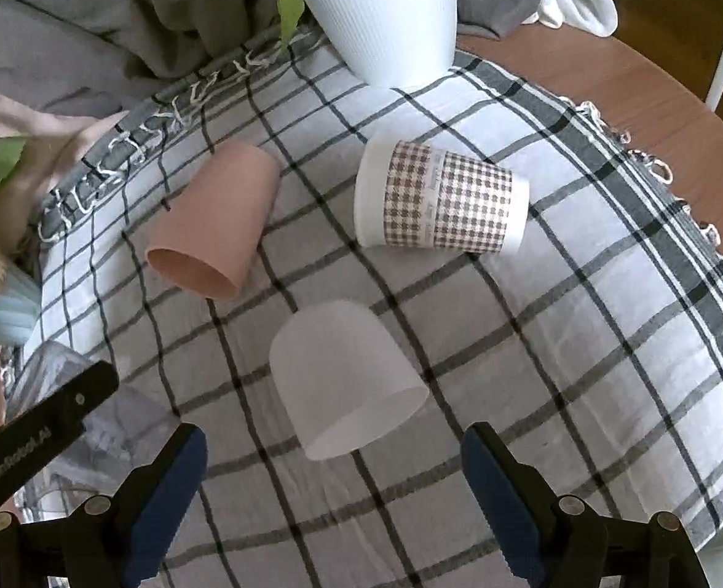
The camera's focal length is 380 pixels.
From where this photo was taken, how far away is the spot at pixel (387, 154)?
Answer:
~7.8 inches
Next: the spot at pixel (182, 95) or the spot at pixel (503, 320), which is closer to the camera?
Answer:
The spot at pixel (503, 320)
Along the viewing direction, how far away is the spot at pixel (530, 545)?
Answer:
~2.5 inches
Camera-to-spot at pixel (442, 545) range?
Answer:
~6.7 inches
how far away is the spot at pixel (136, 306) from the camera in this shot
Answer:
~11.7 inches
